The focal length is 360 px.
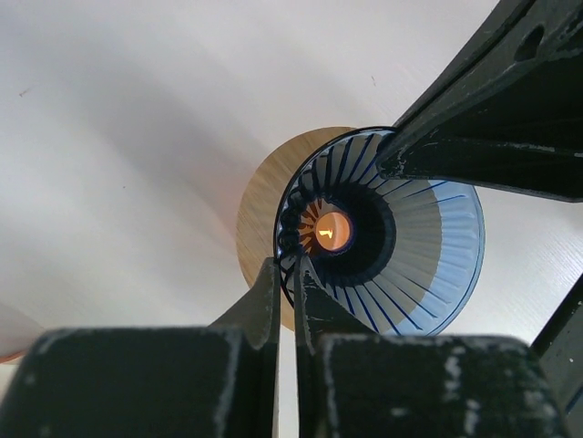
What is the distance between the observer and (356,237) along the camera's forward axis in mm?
199

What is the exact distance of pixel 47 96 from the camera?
301mm

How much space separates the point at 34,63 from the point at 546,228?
0.519 metres

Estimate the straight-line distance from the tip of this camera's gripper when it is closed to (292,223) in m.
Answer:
0.028

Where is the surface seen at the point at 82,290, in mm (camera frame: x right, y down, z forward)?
(-181, 58, 301)

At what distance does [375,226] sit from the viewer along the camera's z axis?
196 millimetres

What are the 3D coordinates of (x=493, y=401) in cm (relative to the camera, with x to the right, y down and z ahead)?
(1.7, 1.6, 3.1)

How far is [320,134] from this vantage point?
19.2 centimetres

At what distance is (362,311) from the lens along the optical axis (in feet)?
0.587

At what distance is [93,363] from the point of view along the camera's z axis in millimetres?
33

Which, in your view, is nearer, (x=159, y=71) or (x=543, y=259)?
(x=159, y=71)

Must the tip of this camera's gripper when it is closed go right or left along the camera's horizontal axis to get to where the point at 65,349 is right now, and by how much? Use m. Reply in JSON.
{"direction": "left", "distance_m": 0.020}

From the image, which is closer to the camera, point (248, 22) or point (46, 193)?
point (46, 193)

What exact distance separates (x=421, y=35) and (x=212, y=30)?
20.9 centimetres

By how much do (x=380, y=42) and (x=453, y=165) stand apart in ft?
0.862

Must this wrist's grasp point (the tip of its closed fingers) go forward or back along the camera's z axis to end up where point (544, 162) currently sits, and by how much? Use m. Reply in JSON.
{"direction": "back", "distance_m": 0.020}

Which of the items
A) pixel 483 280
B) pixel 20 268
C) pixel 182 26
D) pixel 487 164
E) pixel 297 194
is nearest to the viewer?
pixel 487 164

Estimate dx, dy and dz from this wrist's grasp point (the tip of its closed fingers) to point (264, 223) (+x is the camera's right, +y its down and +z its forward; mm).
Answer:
(-14, -17, 41)

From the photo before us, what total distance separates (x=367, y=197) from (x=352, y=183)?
0.013 m

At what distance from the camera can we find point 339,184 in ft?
0.602

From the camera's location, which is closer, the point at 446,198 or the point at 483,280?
the point at 446,198

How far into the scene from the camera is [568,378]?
1.225 feet

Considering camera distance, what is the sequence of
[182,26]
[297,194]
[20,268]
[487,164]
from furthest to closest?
[182,26]
[20,268]
[297,194]
[487,164]

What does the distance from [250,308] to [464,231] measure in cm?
12.6

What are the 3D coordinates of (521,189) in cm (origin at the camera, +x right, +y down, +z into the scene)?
(8.7, -1.2, 13.5)

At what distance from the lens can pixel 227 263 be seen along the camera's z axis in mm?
322

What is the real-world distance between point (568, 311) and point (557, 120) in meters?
0.359
